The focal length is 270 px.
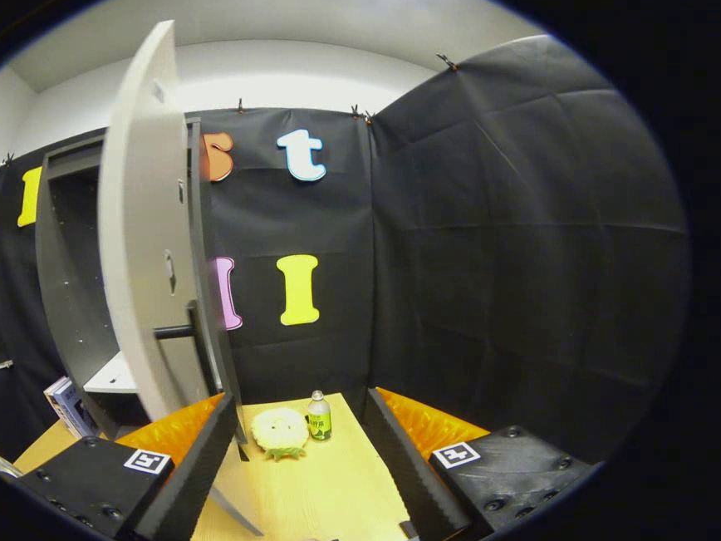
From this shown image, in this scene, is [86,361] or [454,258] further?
[454,258]

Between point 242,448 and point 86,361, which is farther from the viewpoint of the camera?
point 242,448

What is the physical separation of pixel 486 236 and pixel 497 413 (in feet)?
1.910

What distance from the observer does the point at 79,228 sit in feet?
1.292

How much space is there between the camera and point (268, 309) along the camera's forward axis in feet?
3.262

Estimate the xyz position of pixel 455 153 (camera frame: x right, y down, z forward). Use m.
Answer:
(0.320, -0.418, 0.755)

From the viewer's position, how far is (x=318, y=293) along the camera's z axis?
3.506 ft

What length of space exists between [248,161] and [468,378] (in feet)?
3.939

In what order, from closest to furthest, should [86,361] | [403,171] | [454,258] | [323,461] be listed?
[86,361]
[323,461]
[454,258]
[403,171]

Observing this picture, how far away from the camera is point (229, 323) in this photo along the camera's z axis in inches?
36.68

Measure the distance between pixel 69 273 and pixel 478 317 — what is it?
3.534 feet

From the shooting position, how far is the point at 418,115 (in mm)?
857

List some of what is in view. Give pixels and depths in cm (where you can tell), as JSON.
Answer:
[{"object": "book", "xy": [68, 406]}, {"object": "cabinet door", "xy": [140, 237]}, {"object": "pale shelf", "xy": [116, 376], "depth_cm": 37.9}, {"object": "pale yellow fuzzy shoe", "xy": [279, 432], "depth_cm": 59.2}, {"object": "dark bar handle", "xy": [172, 332]}, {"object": "small green-labelled bottle", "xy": [318, 416], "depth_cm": 61.6}]

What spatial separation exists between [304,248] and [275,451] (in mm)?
824

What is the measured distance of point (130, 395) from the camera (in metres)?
0.515

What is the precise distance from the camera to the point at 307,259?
1051 millimetres

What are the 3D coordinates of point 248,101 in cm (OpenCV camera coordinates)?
(-45.2, -90.4, 94.4)

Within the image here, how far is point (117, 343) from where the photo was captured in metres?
0.532
